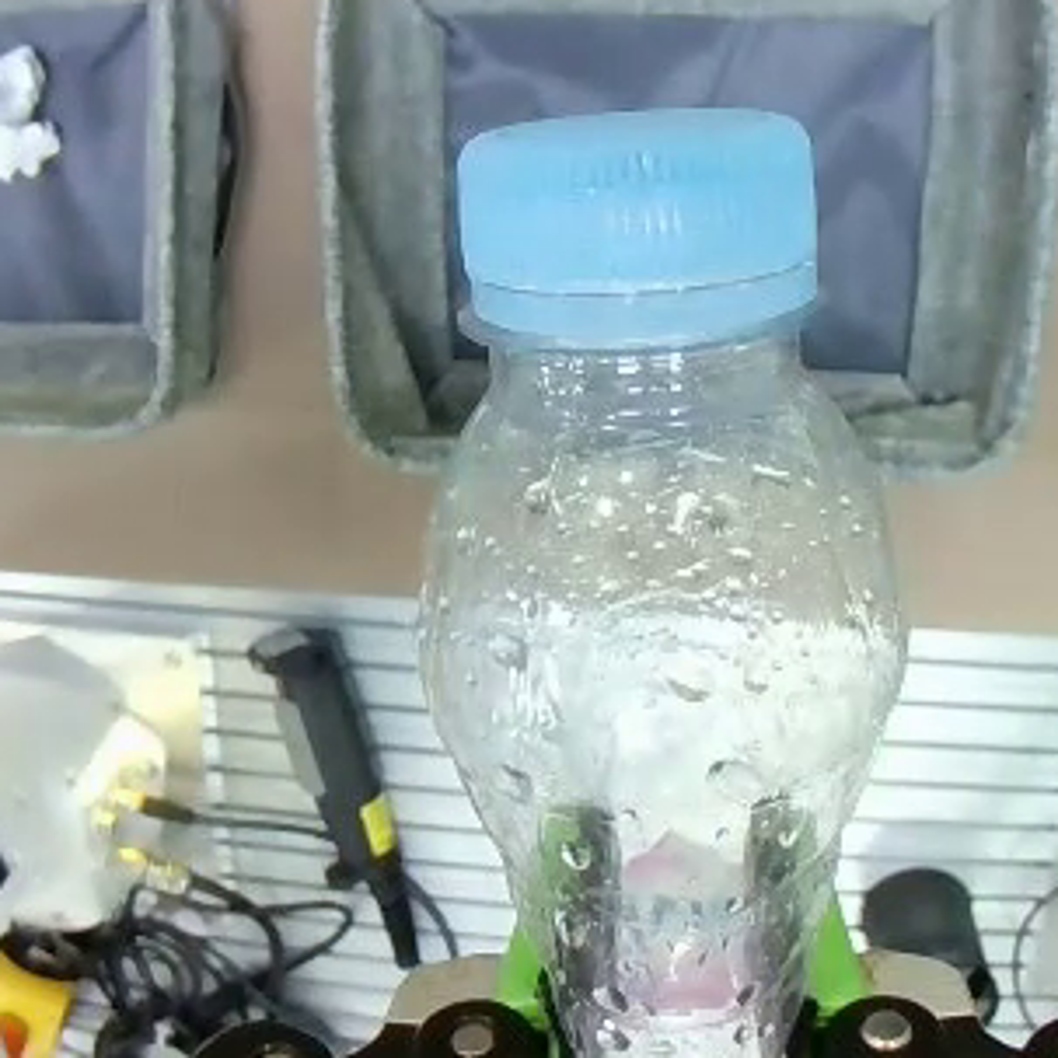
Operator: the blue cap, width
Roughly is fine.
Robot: 2 centimeters
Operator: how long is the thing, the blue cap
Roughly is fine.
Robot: 3 centimeters
